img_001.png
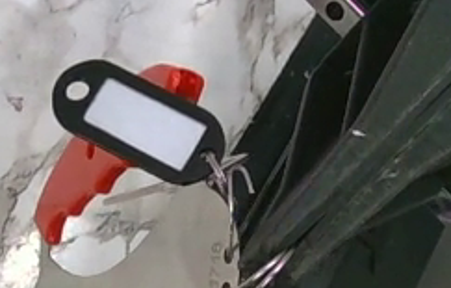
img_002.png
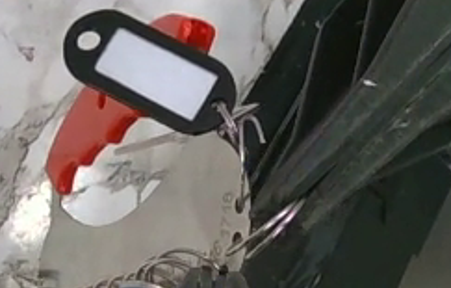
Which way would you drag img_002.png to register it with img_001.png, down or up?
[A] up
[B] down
B
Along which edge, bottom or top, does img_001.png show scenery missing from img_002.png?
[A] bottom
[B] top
B
